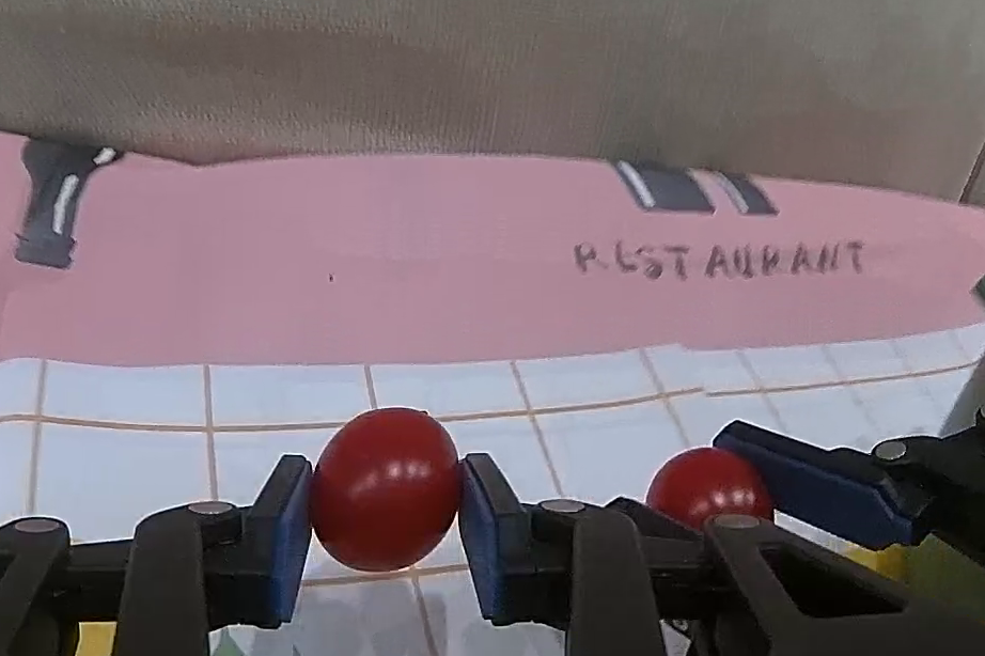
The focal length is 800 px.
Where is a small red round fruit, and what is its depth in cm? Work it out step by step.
Position in the image: (387, 480)
Endpoints: (385, 408), (385, 572)
Size in pixels = 572 - 408 = 164 px
Actual size ~ 3.0 cm
Distance = focal length * actual size / size in pixels = 800 * 3.0 / 164 = 14.6 cm
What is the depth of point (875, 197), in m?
0.399
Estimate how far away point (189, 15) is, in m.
0.305
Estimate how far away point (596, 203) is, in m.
0.334
